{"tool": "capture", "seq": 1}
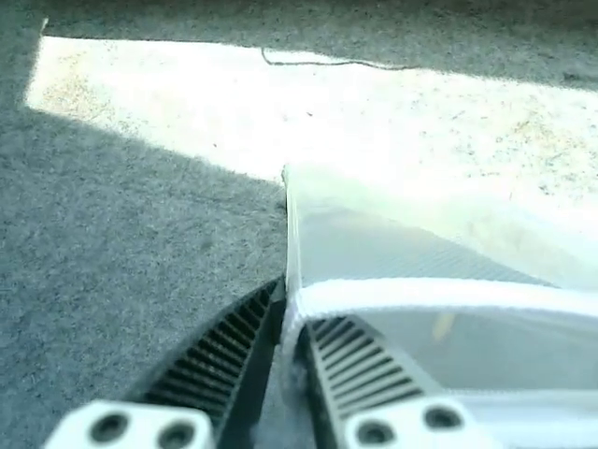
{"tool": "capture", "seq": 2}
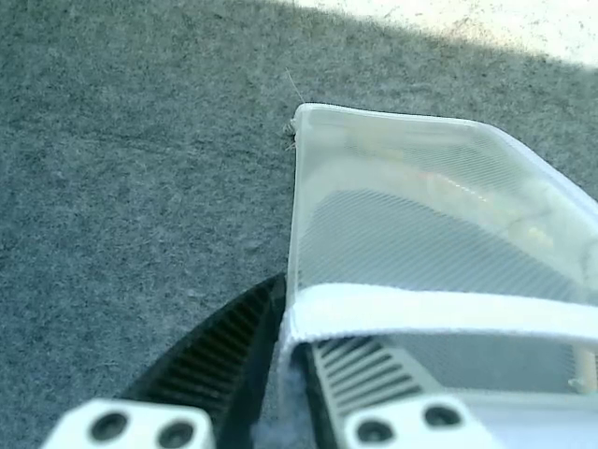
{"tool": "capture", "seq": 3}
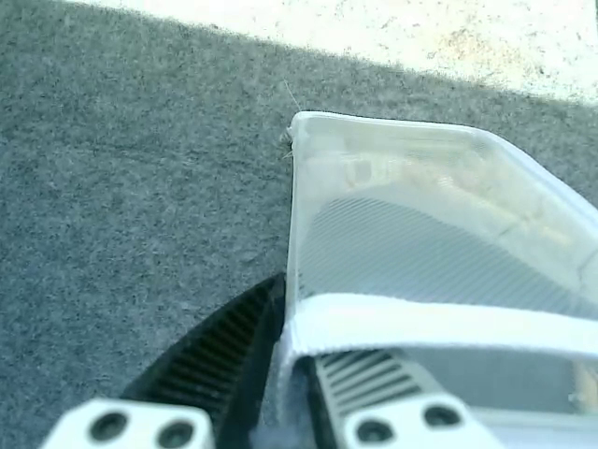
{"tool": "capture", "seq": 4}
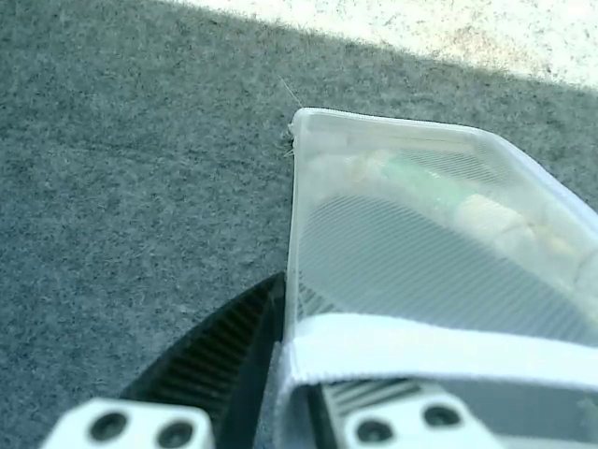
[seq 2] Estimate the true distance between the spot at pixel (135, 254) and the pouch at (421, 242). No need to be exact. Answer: About 183 millimetres
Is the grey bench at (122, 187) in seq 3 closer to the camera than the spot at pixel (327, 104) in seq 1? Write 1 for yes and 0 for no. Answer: 1
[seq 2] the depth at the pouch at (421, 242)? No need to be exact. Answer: About 228 millimetres
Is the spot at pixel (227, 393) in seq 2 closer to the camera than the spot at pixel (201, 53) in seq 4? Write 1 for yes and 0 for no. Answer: 1
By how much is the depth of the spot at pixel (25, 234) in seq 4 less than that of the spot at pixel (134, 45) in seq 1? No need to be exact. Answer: 121 millimetres
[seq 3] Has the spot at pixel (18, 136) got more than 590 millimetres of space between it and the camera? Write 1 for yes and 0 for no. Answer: 0
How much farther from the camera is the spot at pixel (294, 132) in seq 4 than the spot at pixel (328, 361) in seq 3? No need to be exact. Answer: 177 millimetres
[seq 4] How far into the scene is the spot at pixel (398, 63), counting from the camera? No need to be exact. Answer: About 272 millimetres
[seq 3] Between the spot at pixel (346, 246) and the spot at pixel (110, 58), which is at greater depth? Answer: The spot at pixel (110, 58)
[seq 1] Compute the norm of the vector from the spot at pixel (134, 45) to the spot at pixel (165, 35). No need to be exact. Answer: About 31 millimetres
